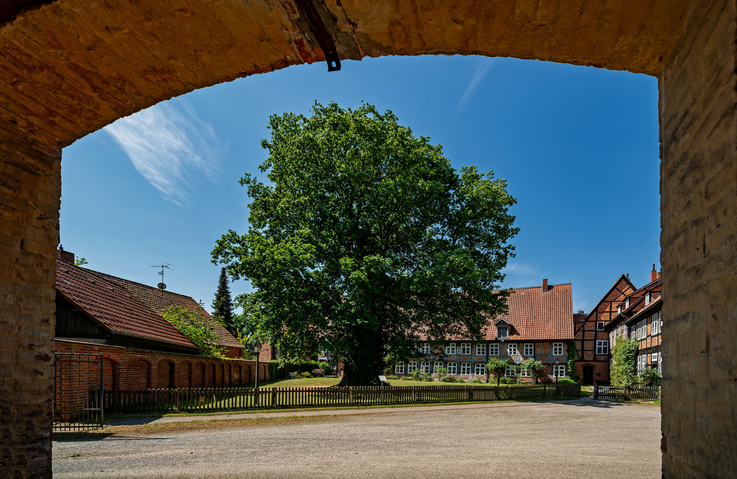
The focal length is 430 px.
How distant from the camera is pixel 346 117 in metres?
20.4

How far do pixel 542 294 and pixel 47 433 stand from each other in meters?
41.9

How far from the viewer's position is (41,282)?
3824mm

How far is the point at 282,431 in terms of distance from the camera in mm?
11391

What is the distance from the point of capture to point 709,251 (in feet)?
7.17

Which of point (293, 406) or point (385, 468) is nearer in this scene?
point (385, 468)

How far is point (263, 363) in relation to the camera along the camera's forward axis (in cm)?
3275

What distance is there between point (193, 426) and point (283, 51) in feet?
39.5

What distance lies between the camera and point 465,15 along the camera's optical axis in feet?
8.55

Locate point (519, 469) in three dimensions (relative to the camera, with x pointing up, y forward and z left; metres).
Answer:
(-3.90, 7.21, -2.56)

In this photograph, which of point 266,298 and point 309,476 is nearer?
point 309,476

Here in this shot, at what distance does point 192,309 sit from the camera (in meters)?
28.0

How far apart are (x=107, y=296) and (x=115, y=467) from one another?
1357cm

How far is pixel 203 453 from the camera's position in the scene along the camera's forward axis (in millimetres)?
8367

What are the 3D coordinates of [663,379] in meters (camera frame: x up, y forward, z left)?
(-0.90, 2.73, -1.90)

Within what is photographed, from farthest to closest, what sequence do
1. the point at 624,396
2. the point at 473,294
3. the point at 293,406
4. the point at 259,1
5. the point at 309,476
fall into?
the point at 624,396
the point at 473,294
the point at 293,406
the point at 309,476
the point at 259,1

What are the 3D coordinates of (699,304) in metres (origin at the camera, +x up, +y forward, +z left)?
(-0.34, 2.26, -1.76)

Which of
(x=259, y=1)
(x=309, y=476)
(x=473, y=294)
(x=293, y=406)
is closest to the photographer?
(x=259, y=1)

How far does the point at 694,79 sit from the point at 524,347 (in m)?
38.9

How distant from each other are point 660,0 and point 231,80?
292 cm

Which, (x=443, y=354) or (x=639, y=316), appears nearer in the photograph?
(x=443, y=354)

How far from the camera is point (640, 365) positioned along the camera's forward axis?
1133 inches

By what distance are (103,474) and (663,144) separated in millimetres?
8242
